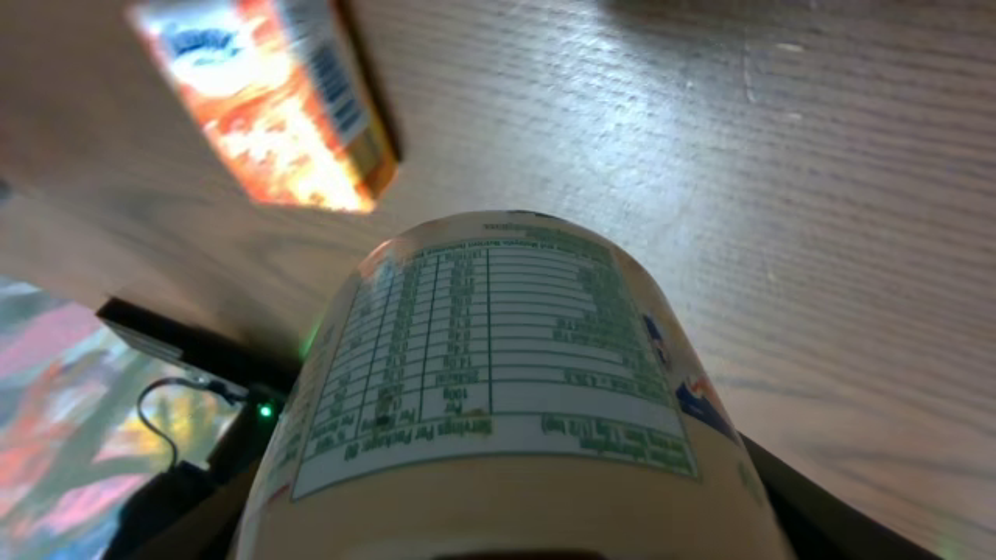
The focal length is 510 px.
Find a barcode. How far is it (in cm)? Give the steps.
Position in the image: (344, 106)
Opposite edges: (320, 46), (354, 133)
Size in pixels = sqrt((354 - 320)**2 + (133 - 46)**2) = 93 px
Real size ~ 2.7 cm
Distance from the camera = focal length * real size / size in pixels = 510 * 2.7 / 93 = 14.8 cm
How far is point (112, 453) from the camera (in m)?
1.148
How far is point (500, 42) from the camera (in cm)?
13.7
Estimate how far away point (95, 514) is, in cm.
114.0
